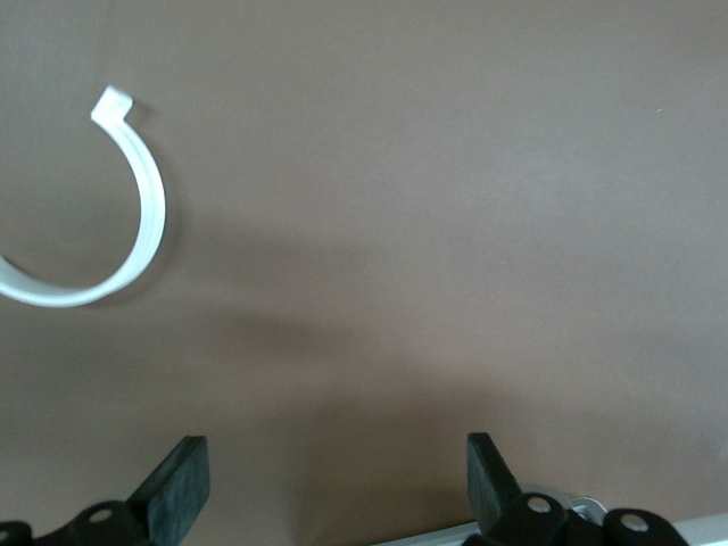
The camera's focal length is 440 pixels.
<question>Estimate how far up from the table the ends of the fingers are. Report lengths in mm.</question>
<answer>203mm</answer>
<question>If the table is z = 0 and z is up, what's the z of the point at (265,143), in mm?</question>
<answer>0mm</answer>
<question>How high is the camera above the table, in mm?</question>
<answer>353mm</answer>
